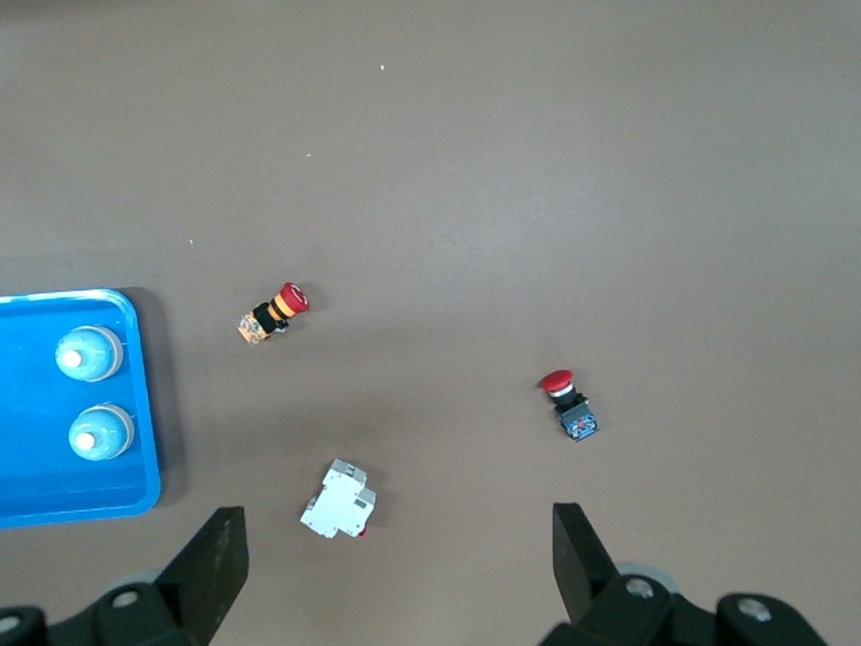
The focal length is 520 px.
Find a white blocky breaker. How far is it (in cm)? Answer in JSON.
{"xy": [338, 499], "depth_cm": 59.5}
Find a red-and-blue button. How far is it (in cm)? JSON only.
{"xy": [571, 403], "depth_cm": 59.9}
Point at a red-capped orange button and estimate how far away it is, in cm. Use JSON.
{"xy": [275, 311], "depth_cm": 58.0}
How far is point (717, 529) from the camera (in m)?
0.644
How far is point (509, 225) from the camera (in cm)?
60.2
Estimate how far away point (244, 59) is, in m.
0.577
